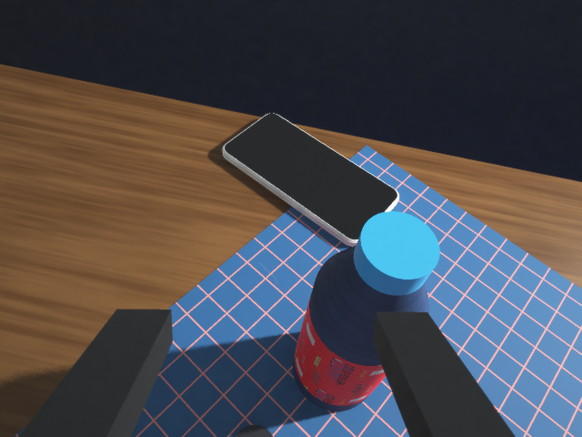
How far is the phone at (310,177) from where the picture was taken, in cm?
36.8 centimetres
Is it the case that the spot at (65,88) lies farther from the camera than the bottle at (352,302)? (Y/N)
Y
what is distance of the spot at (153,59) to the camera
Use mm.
753 millimetres
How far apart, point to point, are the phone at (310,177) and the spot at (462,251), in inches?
5.3 inches
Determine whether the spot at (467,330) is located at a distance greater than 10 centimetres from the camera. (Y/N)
Y
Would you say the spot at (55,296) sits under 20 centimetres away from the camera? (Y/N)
N
